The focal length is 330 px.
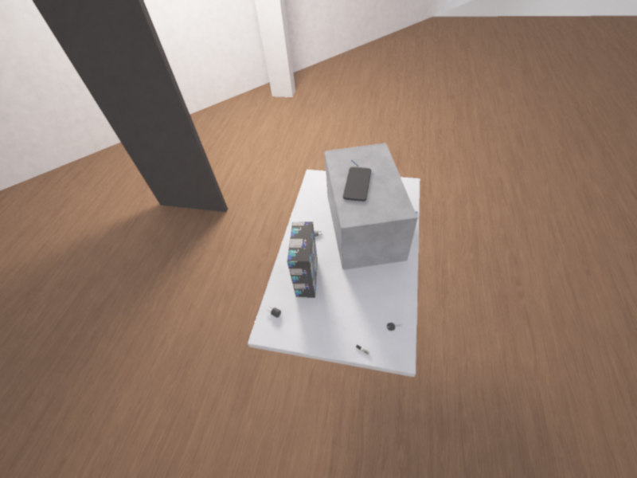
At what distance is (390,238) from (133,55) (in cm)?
148.6

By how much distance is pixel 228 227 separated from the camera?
2.264 metres

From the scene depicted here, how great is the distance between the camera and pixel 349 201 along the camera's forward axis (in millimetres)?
1064

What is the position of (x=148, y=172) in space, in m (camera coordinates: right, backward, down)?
(-1.125, -2.185, -0.440)

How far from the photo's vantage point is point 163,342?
1772 mm

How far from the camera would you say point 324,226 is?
1305mm

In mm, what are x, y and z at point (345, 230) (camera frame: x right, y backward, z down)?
(81, -1005, -25)

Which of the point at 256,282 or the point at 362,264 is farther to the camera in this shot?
the point at 256,282

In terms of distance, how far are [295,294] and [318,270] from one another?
0.435 feet

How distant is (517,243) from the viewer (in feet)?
6.627

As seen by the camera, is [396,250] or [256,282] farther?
[256,282]

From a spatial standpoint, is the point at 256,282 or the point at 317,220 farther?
the point at 256,282

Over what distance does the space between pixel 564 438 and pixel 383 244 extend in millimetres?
1196

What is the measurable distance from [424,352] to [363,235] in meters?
0.928

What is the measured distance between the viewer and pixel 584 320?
1693 mm

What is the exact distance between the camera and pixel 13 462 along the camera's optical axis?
1469 mm

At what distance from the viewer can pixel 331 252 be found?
4.017 ft
